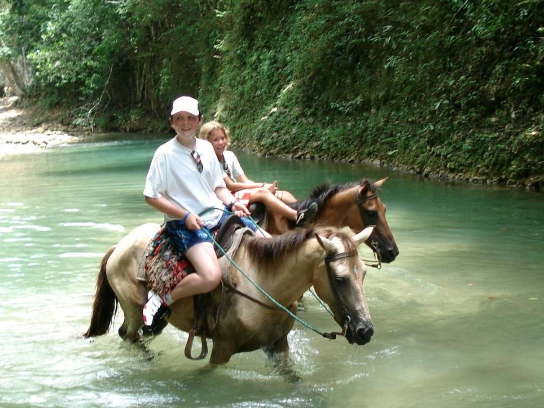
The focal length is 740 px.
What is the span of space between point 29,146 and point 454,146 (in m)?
23.3

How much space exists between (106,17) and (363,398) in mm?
32669

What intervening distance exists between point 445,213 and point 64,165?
49.3ft

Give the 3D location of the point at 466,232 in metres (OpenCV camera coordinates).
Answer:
(2.78, 0.41, 10.67)

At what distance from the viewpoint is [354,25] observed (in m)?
20.1

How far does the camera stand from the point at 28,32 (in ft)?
134

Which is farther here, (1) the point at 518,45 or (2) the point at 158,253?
(1) the point at 518,45

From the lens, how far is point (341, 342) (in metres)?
6.58

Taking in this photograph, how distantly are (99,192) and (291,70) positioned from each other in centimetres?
860

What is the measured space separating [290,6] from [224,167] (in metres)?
18.3

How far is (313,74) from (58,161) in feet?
32.1

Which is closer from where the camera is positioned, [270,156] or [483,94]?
[483,94]

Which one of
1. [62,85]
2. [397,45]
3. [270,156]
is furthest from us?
[62,85]

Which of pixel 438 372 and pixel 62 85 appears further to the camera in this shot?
pixel 62 85

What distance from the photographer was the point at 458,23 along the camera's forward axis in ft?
52.4

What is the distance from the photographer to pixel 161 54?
35.8m

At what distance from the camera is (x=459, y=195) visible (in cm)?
1369

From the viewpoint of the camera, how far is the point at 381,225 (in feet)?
22.7

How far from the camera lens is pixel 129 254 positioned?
5.99m

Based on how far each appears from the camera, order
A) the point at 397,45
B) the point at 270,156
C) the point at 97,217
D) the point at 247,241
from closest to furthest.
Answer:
the point at 247,241, the point at 97,217, the point at 397,45, the point at 270,156

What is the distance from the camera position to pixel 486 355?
6020 mm

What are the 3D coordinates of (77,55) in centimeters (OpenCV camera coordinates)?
(-984, -749, 3677)

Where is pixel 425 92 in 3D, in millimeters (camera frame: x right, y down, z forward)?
(3495, -2555, 16850)
